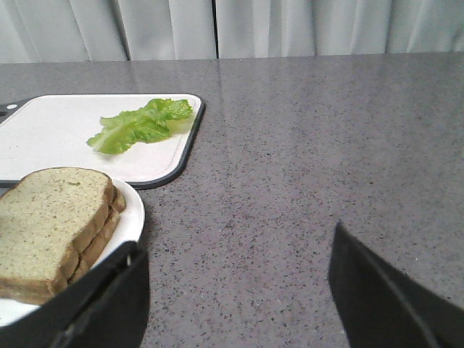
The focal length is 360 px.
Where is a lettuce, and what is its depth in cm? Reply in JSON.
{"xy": [143, 125], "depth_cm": 48.9}
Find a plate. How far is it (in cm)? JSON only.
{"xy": [129, 228], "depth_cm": 35.1}
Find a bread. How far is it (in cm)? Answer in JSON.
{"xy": [54, 213], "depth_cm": 32.8}
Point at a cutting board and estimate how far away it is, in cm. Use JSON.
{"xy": [46, 132], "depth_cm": 52.6}
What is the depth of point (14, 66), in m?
0.785
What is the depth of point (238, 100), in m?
0.588
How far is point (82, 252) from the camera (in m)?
0.312
